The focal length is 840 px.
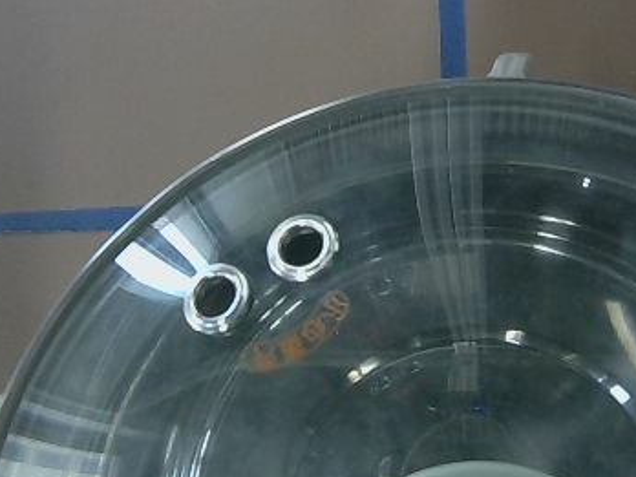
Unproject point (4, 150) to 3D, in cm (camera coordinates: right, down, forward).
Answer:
(-12.9, -3.6, 36.3)

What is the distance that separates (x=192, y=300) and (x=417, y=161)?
0.065 meters

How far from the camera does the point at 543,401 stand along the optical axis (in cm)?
21.4

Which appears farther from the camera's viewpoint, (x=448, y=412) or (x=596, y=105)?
(x=448, y=412)

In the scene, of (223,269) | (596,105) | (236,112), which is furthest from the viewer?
(236,112)

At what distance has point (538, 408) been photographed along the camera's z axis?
21.4 centimetres

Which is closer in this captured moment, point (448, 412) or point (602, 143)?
point (602, 143)

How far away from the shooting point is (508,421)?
0.215m

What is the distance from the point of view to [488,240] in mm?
211

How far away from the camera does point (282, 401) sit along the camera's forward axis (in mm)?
221

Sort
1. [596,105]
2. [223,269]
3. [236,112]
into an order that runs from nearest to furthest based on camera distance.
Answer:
[596,105] < [223,269] < [236,112]

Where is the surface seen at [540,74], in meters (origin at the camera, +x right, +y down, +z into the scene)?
(0.086, -0.064, 0.327)

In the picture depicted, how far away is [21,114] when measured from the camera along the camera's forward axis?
14.35 inches

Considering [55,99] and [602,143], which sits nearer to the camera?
[602,143]

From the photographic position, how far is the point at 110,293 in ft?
0.681

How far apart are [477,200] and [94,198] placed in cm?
19.5

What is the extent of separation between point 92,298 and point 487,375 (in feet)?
0.329

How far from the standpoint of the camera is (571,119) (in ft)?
0.634

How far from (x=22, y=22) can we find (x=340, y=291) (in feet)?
0.740

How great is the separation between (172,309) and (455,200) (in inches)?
2.96

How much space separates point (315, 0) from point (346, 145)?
0.163 m

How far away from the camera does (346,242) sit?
21.3cm

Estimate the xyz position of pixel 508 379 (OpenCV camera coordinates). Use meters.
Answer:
(0.050, 0.037, 0.215)
